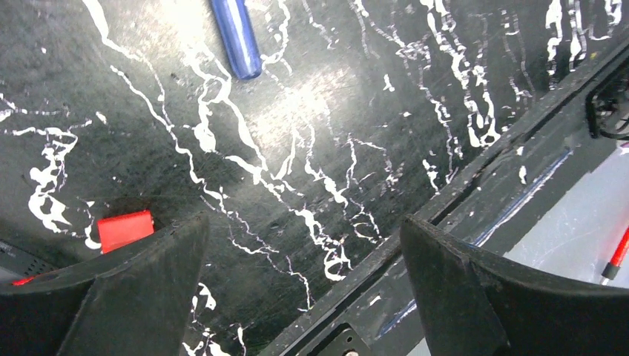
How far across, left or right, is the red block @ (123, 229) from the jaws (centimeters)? left by 11.3 cm
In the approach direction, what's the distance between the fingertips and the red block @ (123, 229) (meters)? approx. 0.022 m
